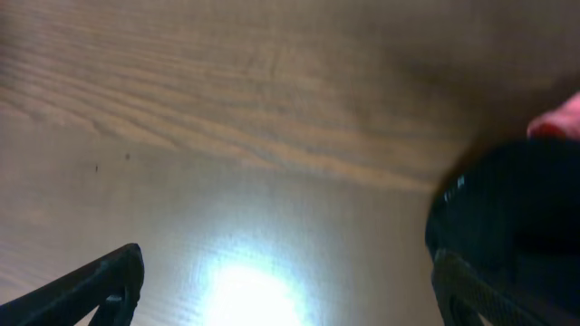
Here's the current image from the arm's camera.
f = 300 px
gripper tip distance to the black garment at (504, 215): 17.6 centimeters.
